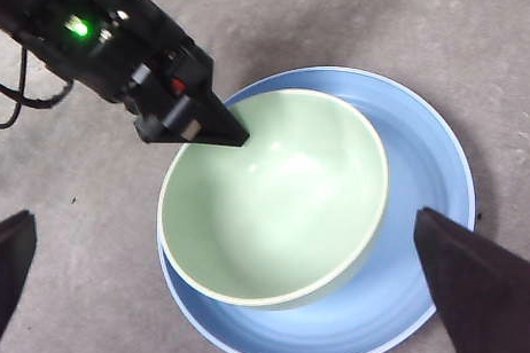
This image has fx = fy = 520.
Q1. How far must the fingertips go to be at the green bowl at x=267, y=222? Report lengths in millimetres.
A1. 217 mm

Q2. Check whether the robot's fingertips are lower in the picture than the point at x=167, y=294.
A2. no

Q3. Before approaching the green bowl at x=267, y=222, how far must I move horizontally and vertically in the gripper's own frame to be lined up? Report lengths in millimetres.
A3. right: 27 mm / down: 121 mm

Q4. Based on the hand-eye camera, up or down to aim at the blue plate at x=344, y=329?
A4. down

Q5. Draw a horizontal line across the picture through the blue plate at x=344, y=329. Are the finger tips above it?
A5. yes

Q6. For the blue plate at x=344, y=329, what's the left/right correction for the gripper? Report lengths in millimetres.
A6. right: 67 mm

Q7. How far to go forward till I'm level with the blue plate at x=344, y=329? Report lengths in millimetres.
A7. 121 mm

